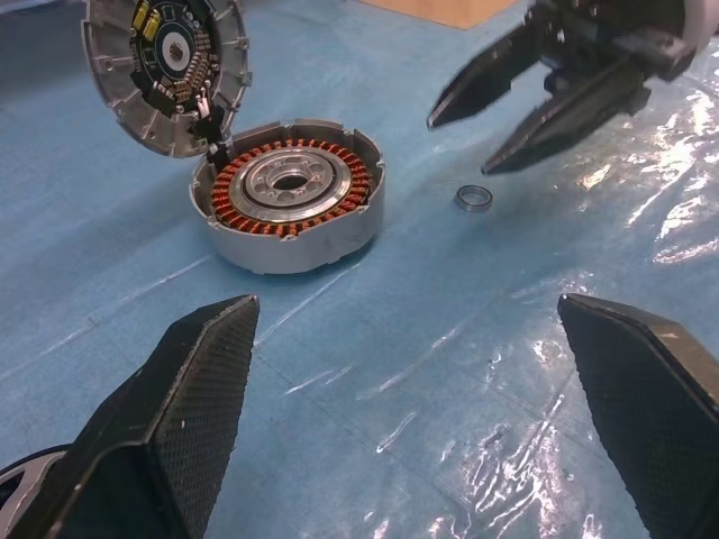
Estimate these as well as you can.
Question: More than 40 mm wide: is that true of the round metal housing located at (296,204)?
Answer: Yes

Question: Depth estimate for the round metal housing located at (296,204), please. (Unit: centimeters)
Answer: 20.4 cm

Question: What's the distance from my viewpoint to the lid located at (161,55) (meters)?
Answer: 0.196 m

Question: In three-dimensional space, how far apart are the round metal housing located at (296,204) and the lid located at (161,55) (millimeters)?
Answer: 89 mm

